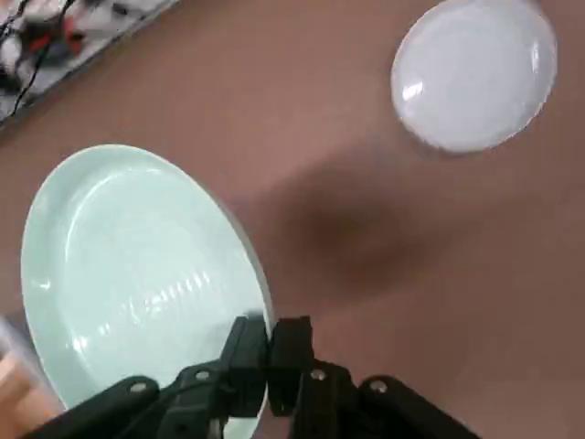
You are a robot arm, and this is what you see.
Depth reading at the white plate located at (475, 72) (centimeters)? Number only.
43.9
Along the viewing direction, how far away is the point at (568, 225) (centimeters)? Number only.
44.9
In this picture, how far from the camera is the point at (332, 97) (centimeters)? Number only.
48.7
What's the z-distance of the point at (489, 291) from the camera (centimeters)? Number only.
48.5
